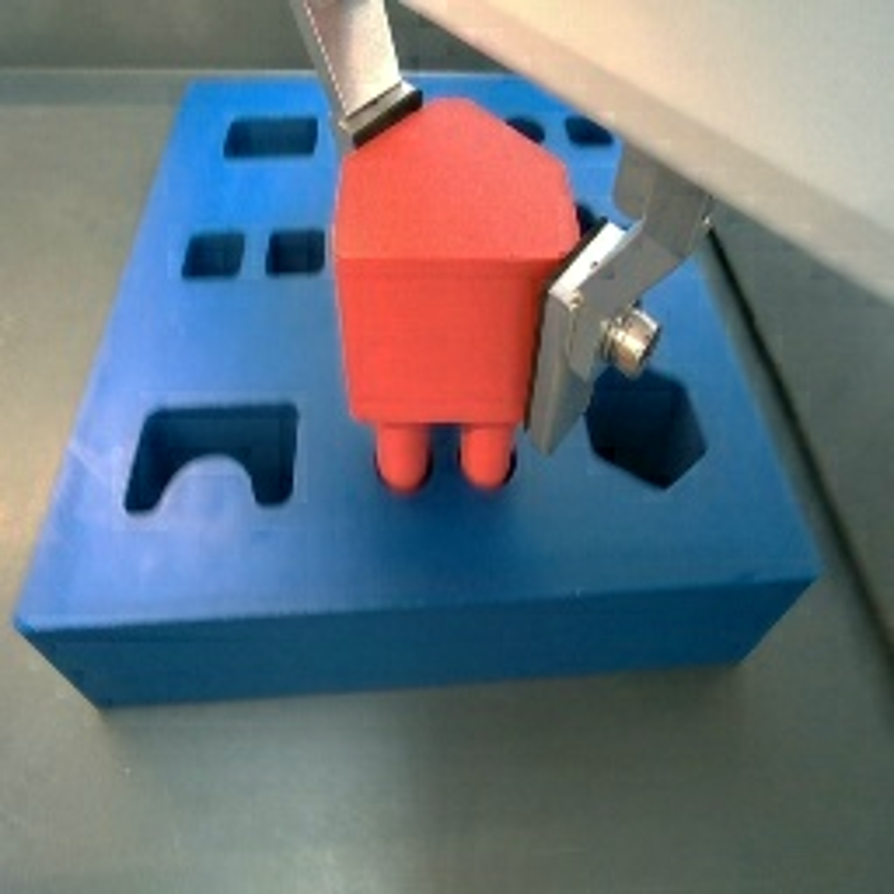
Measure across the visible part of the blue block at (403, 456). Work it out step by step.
Real size ≈ 23.3 cm
Opposite edges: (100, 358), (801, 586)
Size in the image = sqrt((801 - 100)^2 + (586 - 358)^2) = 737 px
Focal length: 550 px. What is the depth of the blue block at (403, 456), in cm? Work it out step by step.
Distance from the camera = focal length * real size / size in the image = 550 * 23.3 / 737 = 17.4 cm
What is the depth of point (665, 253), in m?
0.099
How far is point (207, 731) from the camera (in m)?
0.180
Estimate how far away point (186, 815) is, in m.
0.168
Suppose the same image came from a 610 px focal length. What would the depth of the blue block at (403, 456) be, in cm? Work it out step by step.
Distance from the camera = focal length * real size / size in the image = 610 * 23.3 / 737 = 19.3 cm
